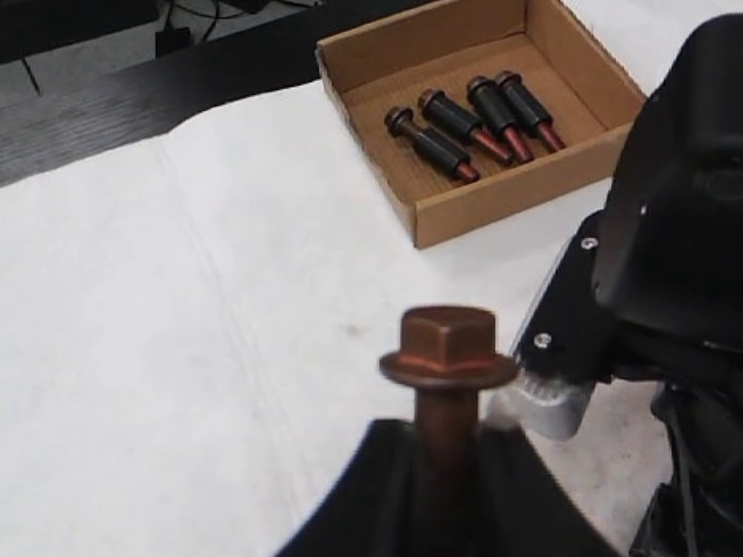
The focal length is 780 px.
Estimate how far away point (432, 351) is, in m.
0.108
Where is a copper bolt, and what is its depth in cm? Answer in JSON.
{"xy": [446, 359], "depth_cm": 10.7}
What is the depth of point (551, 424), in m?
0.256
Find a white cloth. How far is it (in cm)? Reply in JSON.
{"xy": [161, 319], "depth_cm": 42.4}
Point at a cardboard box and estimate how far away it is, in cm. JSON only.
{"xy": [502, 26], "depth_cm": 54.4}
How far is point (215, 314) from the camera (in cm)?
42.4
